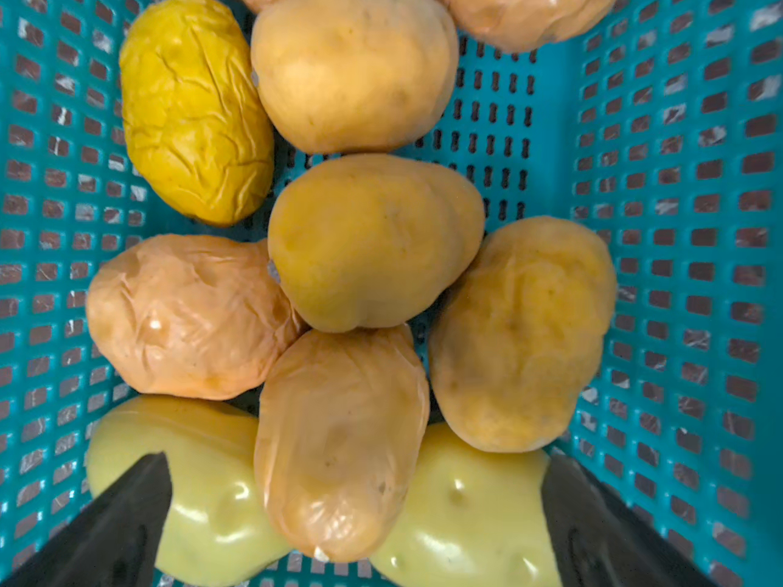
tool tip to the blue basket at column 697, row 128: 15.3 centimeters
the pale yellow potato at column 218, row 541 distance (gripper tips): 8.9 centimeters
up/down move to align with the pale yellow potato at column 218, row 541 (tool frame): down: 7.0 centimeters
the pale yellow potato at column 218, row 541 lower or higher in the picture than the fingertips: lower
